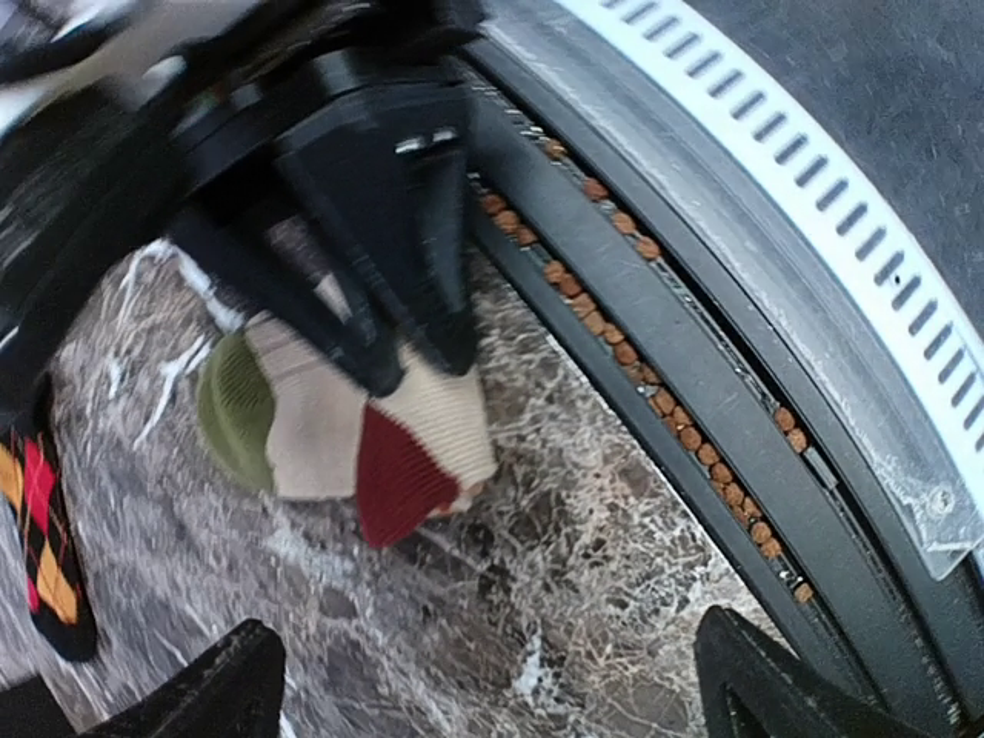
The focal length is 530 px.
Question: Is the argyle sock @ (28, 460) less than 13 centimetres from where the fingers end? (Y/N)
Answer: N

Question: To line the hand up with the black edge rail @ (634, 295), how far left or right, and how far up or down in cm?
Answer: 4.8 centimetres right and 4.2 centimetres up

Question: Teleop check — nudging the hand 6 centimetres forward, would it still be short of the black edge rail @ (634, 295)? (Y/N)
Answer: Y

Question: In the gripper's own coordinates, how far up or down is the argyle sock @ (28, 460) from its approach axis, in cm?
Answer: 5.4 centimetres down

